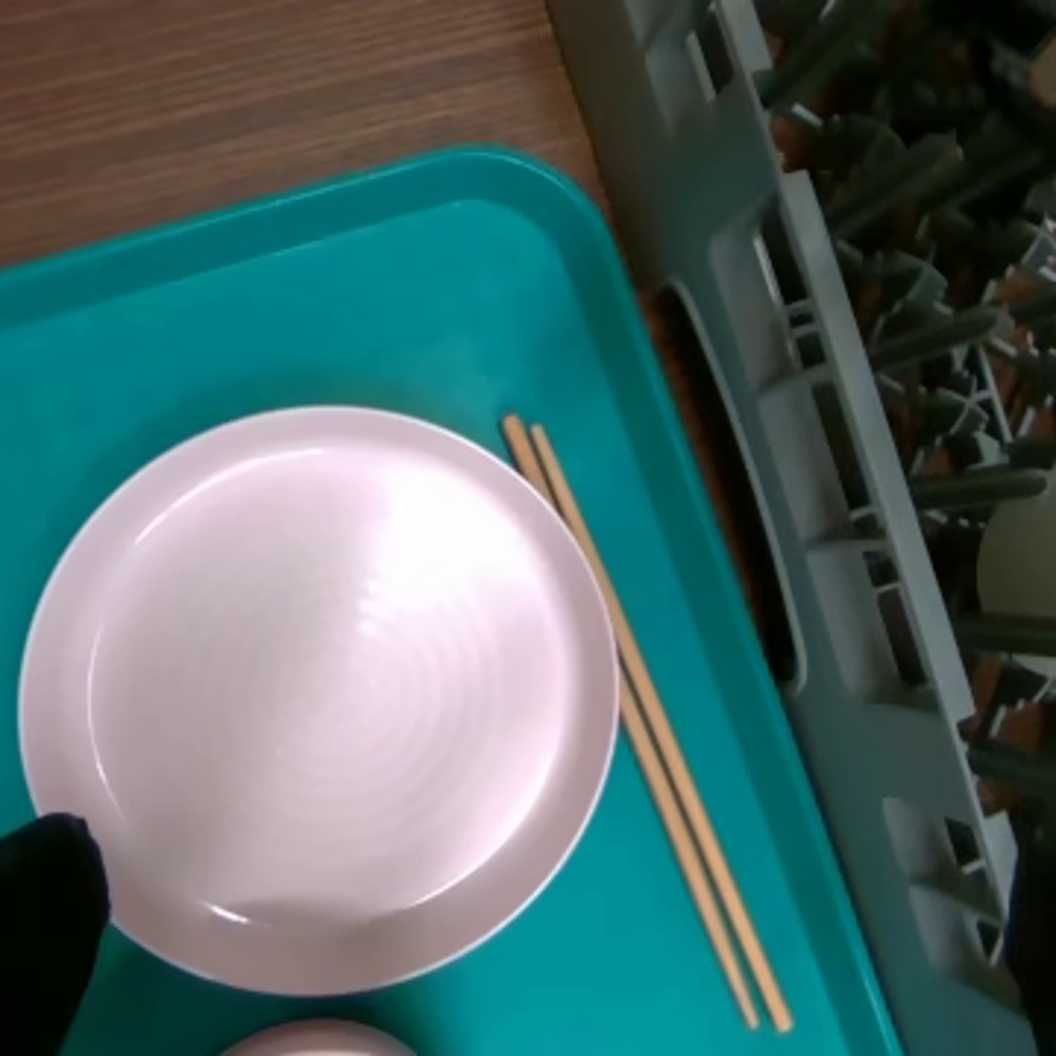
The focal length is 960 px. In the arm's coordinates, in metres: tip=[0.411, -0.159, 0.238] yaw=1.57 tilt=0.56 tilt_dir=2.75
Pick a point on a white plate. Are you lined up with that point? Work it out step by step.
White plate: at (318, 708)
Spot straight below the gripper: (393, 670)
Offset right in the image ≈ -0.025 m
Offset up in the image ≈ -0.013 m
Image right, in the arm's axes = (cos(yaw), sin(yaw)) = (cos(1.57), sin(1.57)) = (0.001, 1.000)
Image up, in the arm's axes = (-sin(yaw), cos(yaw)) = (-1.000, 0.001)
Move = offset right * image right + offset up * image up = -0.025 * (0.001, 1.000) + (-0.013) * (-1.000, 0.001) = (0.013, -0.025) m
New position = tip + move = (0.411, -0.159) + (0.013, -0.025) = (0.424, -0.184) m
Distance to move = sqrt(0.013^2 + (-0.025)^2) = 0.028 m
Lined up (within 0.02 m)? 0.028 >= 0.02, so no
